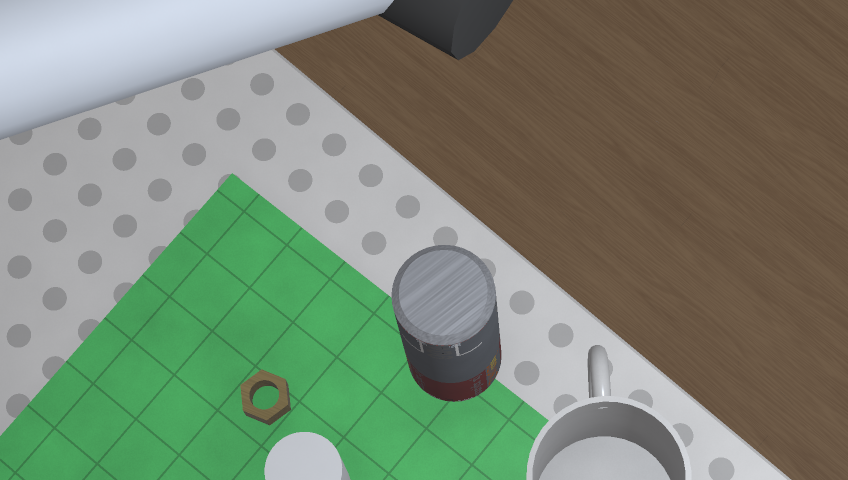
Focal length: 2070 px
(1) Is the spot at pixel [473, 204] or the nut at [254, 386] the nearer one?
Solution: nut at [254, 386]
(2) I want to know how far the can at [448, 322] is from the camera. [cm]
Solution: 104.4
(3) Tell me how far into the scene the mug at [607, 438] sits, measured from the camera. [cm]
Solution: 115.3
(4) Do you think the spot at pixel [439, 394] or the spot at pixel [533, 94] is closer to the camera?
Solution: spot at pixel [439, 394]
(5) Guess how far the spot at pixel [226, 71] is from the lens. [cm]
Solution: 124.1
